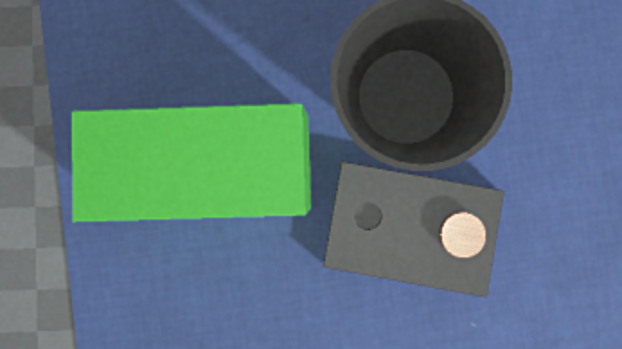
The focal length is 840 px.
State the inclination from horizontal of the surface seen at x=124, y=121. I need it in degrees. 0
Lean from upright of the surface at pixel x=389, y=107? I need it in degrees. 90
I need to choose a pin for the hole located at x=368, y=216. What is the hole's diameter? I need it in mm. 14
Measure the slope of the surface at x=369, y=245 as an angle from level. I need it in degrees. 0
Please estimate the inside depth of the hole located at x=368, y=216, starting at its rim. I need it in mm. 8
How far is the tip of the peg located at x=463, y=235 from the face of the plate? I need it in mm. 9
